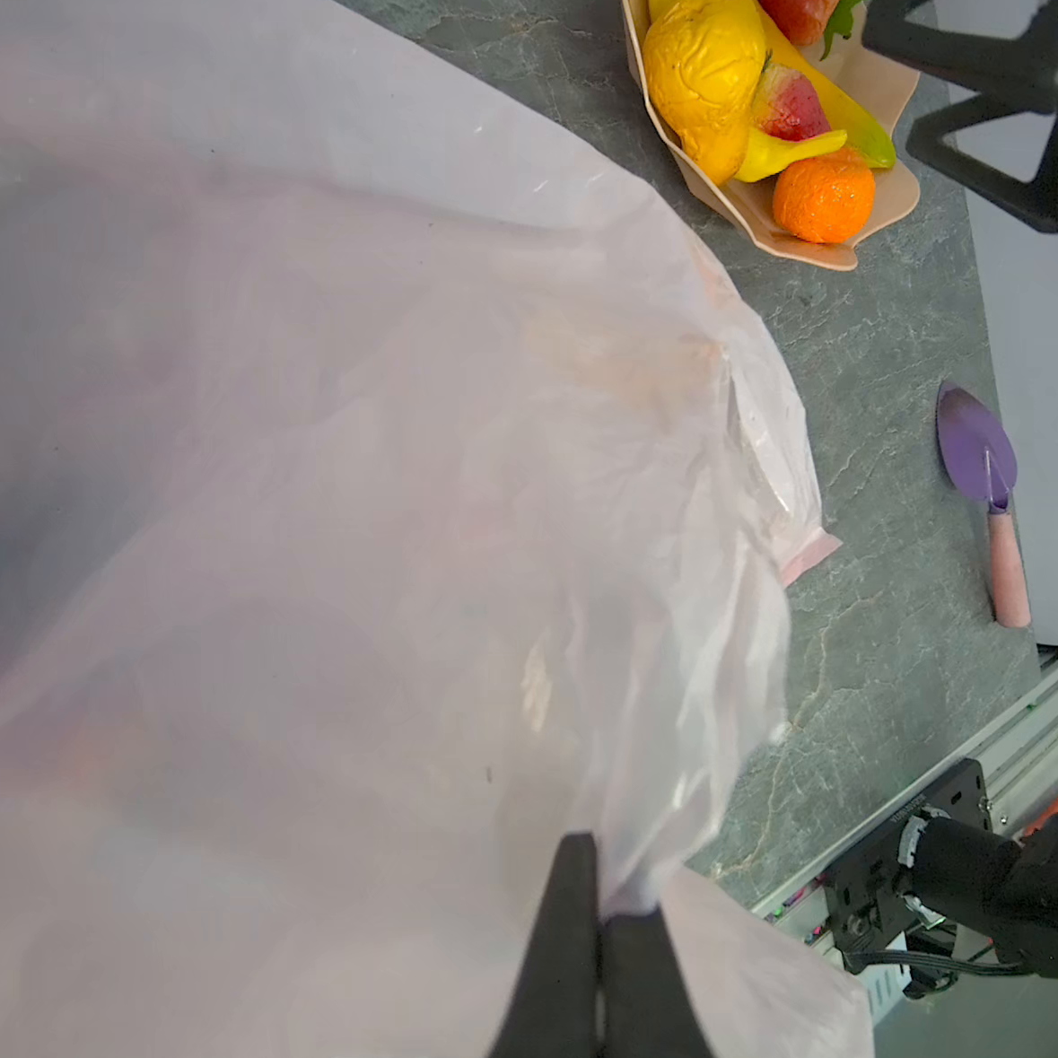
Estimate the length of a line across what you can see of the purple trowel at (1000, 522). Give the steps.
True size ≈ 20.0 cm
Edges: (954, 386), (1029, 607)
Size in pixels = √((1029 - 954)² + (607 - 386)²) = 233 px
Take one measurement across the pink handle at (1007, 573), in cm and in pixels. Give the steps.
True size ≈ 9.8 cm
Edges: (999, 513), (1014, 627)
Size in pixels = √((1014 - 999)² + (627 - 513)²) = 115 px
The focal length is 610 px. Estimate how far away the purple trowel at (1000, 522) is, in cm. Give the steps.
Depth = focal length · true size / size in pixels = 610 · 20.0 / 233 = 52.4 cm
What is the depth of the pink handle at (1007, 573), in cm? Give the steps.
Depth = focal length · true size / size in pixels = 610 · 9.8 / 115 = 52.0 cm
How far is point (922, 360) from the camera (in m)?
0.528
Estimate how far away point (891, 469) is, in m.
0.493
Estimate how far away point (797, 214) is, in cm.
35.6
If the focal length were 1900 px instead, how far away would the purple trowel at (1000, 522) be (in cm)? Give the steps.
Depth = focal length · true size / size in pixels = 1900 · 20.0 / 233 = 163.1 cm
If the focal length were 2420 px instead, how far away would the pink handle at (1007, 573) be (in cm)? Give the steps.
Depth = focal length · true size / size in pixels = 2420 · 9.8 / 115 = 206.2 cm
